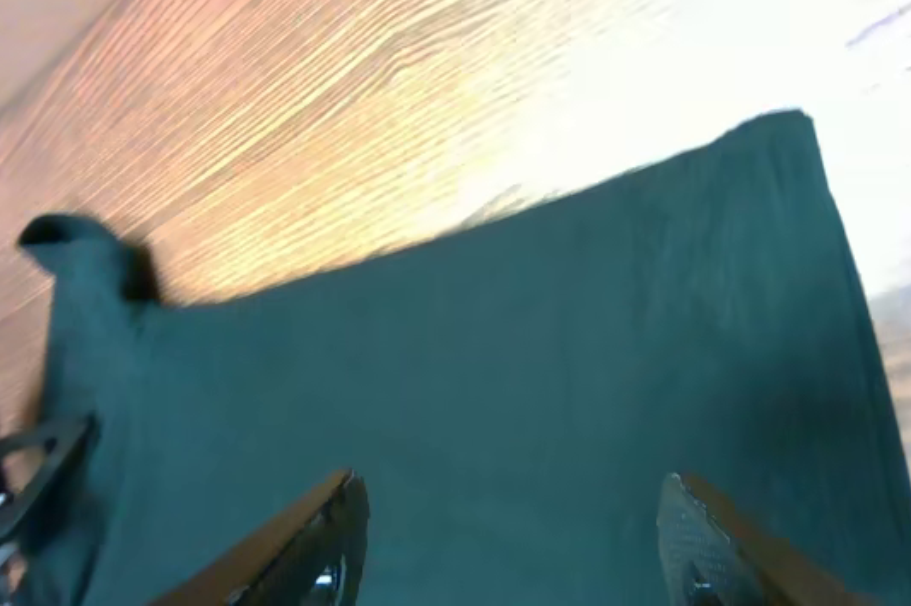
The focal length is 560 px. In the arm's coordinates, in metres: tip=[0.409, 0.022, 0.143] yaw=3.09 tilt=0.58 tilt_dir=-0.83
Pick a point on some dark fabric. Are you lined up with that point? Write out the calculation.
Dark fabric: at (616, 340)
Going straight down, the gripper lands at: (664, 371)
Offset right in the picture: about -0.021 m
Offset up in the picture: about 0.012 m
Picture right, in the arm's axes = (cos(yaw), sin(yaw)) = (cos(3.09), sin(3.09)) = (-0.999, 0.052)
Picture up, in the arm's axes = (-sin(yaw), cos(yaw)) = (-0.052, -0.999)
Move = offset right * picture right + offset up * picture up = -0.021 * (-0.999, 0.052) + 0.012 * (-0.052, -0.999) = (0.020, -0.013) m
Target = tip + move = (0.409, 0.022) + (0.020, -0.013) = (0.429, 0.009) m
Distance to move = sqrt(0.020^2 + (-0.013)^2) = 0.024 m
Lined up (within 0.02 m)? 0.024 >= 0.02, so no
